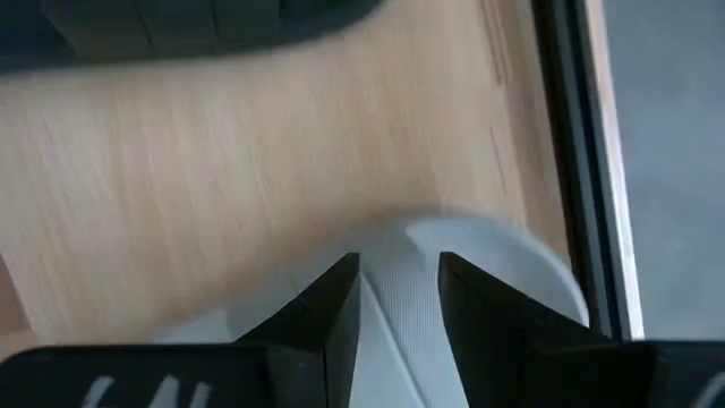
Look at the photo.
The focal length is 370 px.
(1) What's the camera depth reading for point [446, 258]?
1: 25 mm 2: 63 mm 3: 40 mm 4: 100 mm
Solution: 4: 100 mm
(2) depth from camera for point [647, 190]
1: 2063 mm 2: 671 mm 3: 1176 mm
Solution: 3: 1176 mm
(3) How do point [436, 96] and point [624, 92] compare, which is closer to the camera?
1: point [624, 92] 2: point [436, 96]
Solution: 2: point [436, 96]
(4) Compared with point [586, 329], is point [88, 81] closer to the camera?
1: No 2: Yes
Solution: 1: No
(5) How far is point [436, 96] from point [446, 258]?
1: 87 mm 2: 61 mm 3: 124 mm
Solution: 3: 124 mm
(6) Estimate the distance between the camera and point [563, 45].
1: 207 mm 2: 802 mm 3: 408 mm 4: 105 mm
Solution: 1: 207 mm
(7) Please compute the straight-line distance between point [88, 81] and point [624, 92].
1: 751 mm 2: 1377 mm 3: 4628 mm 4: 2525 mm
Solution: 2: 1377 mm
